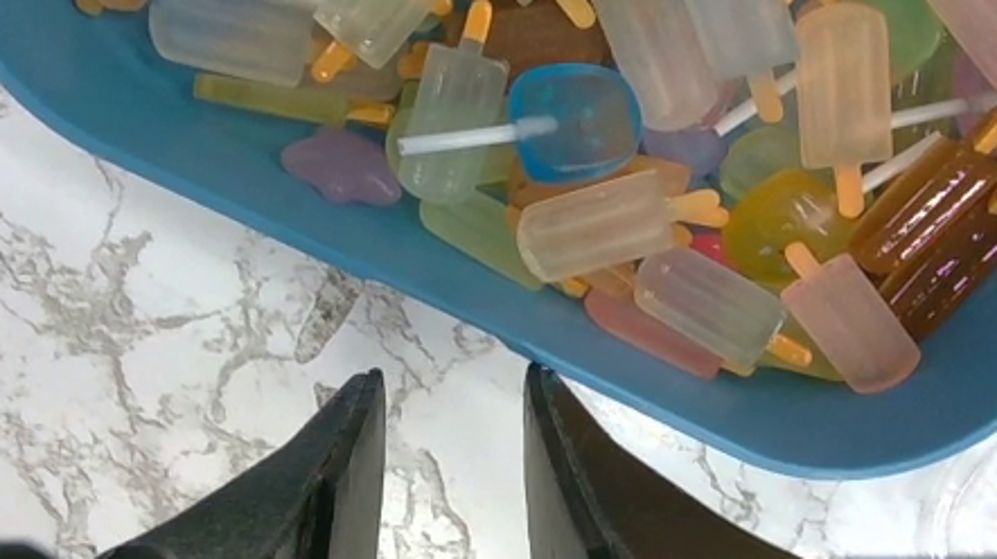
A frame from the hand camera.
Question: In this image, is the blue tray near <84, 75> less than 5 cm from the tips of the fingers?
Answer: No.

